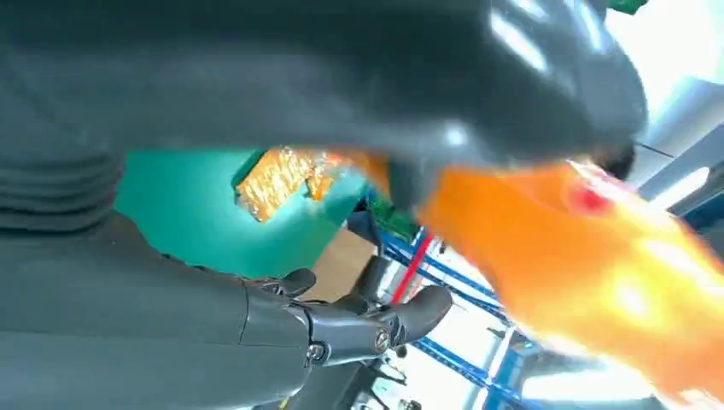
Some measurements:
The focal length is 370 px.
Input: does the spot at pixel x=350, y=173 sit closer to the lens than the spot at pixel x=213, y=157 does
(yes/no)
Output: No
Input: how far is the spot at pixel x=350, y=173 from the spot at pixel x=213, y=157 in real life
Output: 429 millimeters
